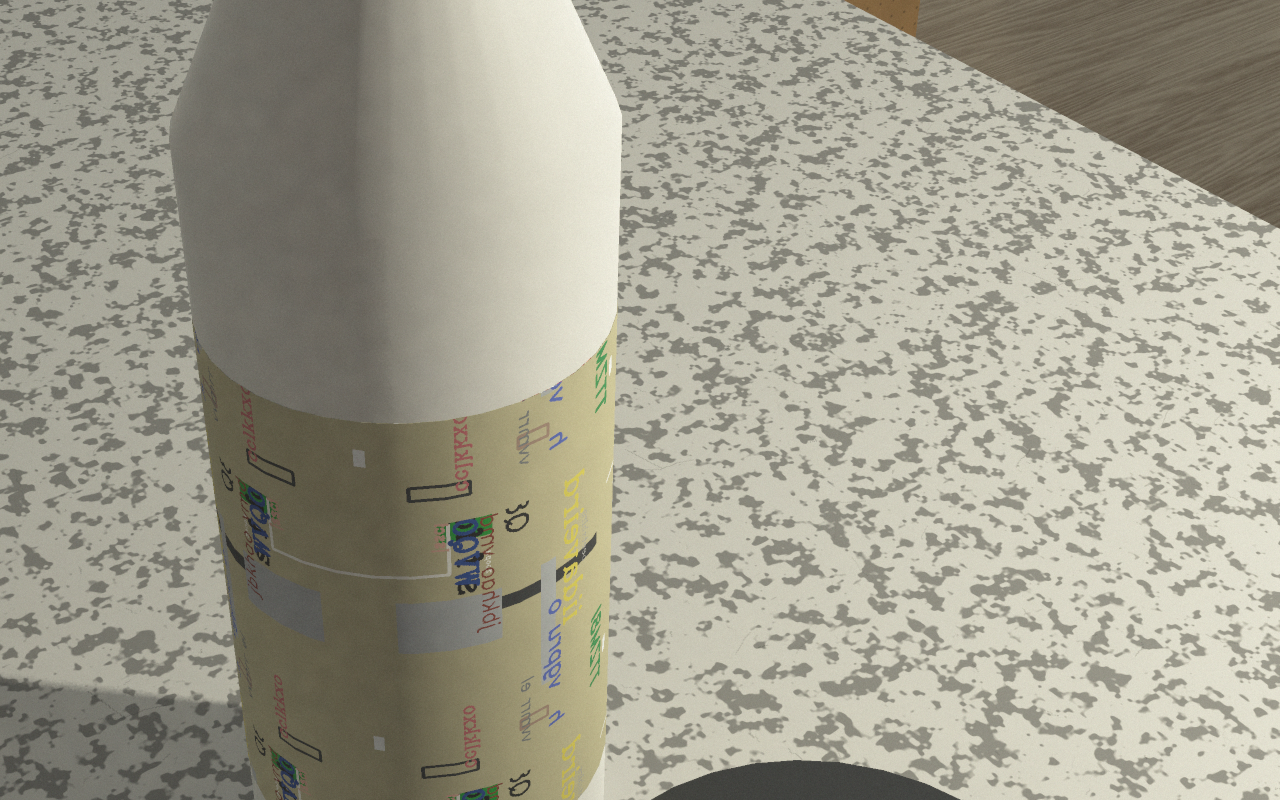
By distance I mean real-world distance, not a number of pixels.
The segment joining the spot at pixel (x=382, y=293) and the spot at pixel (x=365, y=617) has a length of 7 cm.
The segment joining the spot at pixel (x=550, y=389) and the spot at pixel (x=36, y=225) has a length of 37 cm.
The segment joining the spot at pixel (x=121, y=36) and the spot at pixel (x=557, y=796) has a length of 47 cm.
Relative to the camera, the spot at pixel (x=550, y=389) sits at a depth of 33 cm.
The photo places the spot at pixel (x=557, y=796) at a depth of 39 cm.
Between the spot at pixel (x=36, y=225) and the spot at pixel (x=265, y=356), the one more in the foreground is the spot at pixel (x=265, y=356).
